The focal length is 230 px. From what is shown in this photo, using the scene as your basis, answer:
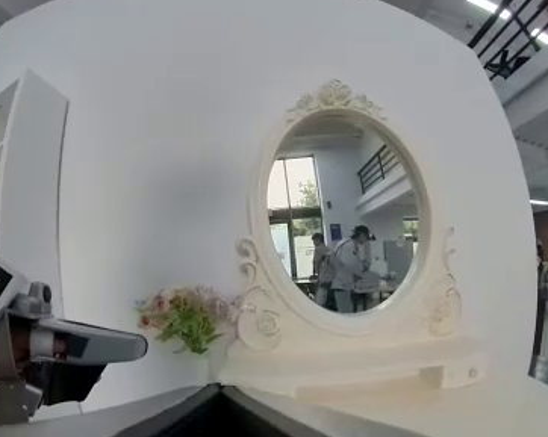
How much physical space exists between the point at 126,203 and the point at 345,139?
70.7 centimetres

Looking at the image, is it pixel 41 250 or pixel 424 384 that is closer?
pixel 424 384

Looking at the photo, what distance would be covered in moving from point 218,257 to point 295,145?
391 millimetres

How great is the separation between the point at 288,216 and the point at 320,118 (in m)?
0.306

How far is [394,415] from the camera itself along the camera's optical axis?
0.364 metres

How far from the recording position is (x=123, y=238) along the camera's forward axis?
626mm

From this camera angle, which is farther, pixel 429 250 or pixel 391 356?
pixel 429 250

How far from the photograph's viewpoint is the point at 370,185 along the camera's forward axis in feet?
2.274

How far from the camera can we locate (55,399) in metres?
0.112

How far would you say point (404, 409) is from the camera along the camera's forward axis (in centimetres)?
38.0

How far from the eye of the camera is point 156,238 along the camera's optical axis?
24.77 inches

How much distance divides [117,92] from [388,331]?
1.221m

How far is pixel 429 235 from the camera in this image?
614 mm

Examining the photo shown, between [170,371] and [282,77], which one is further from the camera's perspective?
[282,77]

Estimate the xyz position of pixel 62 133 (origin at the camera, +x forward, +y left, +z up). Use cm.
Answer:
(70.6, 82.3, 41.2)

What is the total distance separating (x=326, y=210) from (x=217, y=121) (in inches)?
16.93

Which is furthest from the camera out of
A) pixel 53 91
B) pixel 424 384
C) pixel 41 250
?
pixel 53 91

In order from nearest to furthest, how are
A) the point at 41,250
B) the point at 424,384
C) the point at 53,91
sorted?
the point at 424,384 → the point at 41,250 → the point at 53,91

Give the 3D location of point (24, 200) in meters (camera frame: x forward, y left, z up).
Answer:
(0.489, 0.782, 0.119)

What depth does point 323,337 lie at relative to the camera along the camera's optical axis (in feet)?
1.796

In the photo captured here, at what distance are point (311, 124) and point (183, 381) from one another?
0.861 metres

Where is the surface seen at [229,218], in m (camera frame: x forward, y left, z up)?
(0.650, 0.125, 0.002)

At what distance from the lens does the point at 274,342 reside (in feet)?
1.758
